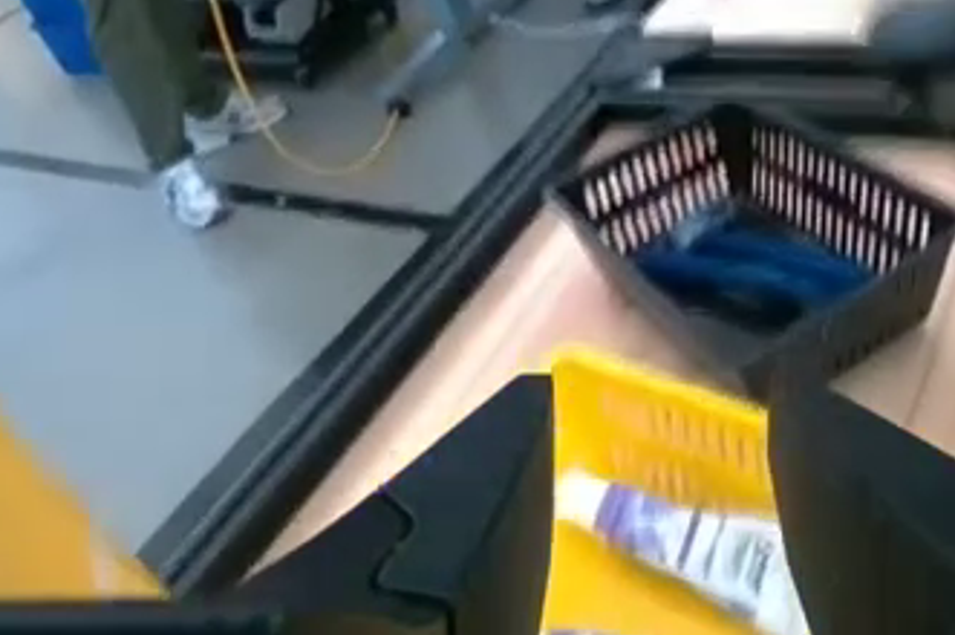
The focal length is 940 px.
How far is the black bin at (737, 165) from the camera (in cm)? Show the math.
True size ~ 15.8 cm
Edge pixels: (596, 166), (906, 328)
Size in the image = sqrt((906 - 596)**2 + (328 - 166)**2) = 350 px
Distance = focal length * true size / size in the image = 940 * 15.8 / 350 = 42.4 cm
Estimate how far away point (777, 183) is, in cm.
44.7
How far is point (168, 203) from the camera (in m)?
2.49
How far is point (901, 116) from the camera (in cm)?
46.9
